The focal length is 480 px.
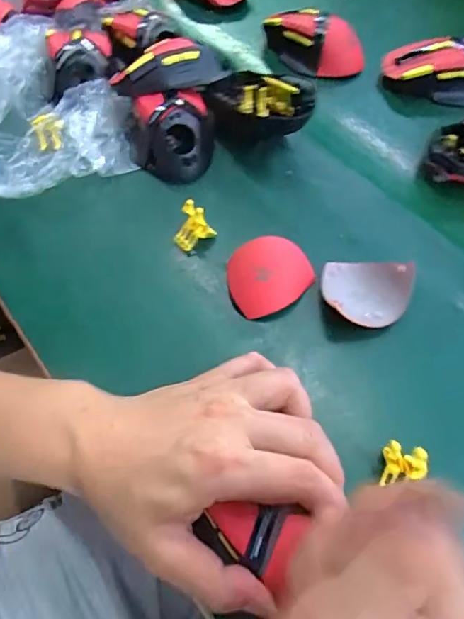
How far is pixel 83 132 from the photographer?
413 mm

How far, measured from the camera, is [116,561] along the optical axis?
15.53 inches

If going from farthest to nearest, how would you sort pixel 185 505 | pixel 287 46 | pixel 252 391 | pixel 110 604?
pixel 287 46
pixel 110 604
pixel 252 391
pixel 185 505

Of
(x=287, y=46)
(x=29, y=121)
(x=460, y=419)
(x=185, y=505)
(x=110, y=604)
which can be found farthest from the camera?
(x=287, y=46)

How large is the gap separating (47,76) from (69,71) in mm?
29

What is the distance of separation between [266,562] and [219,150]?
320mm

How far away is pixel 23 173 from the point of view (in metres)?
0.41

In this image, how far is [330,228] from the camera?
15.54 inches

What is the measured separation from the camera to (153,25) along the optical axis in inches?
18.56

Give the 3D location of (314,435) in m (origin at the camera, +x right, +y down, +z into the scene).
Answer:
(0.045, 0.068, 0.264)

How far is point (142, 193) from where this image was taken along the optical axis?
0.41m

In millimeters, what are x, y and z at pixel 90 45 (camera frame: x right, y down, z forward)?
(-139, -258, 456)

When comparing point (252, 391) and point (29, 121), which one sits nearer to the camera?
point (252, 391)

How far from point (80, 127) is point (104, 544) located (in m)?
0.35

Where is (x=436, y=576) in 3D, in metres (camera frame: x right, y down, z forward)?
(0.069, 0.090, 0.167)

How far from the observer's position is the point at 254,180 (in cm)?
41.6

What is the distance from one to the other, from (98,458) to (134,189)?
246mm

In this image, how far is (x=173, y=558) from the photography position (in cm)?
23.9

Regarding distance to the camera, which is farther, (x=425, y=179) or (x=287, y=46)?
(x=287, y=46)

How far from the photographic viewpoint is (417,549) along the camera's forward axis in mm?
166

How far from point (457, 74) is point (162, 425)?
1.433 ft

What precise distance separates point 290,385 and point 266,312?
78 millimetres

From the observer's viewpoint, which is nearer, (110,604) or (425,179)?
(110,604)
